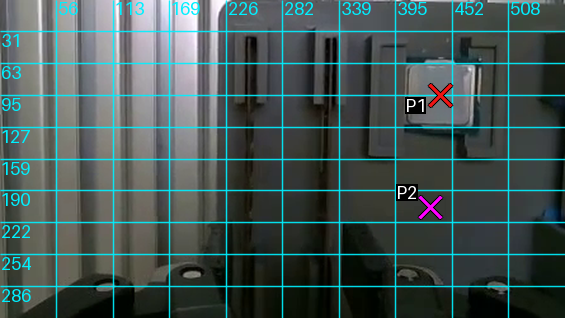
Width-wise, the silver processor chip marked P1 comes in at 3.1 centimetres.
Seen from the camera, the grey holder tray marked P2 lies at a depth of 25.1 centimetres.
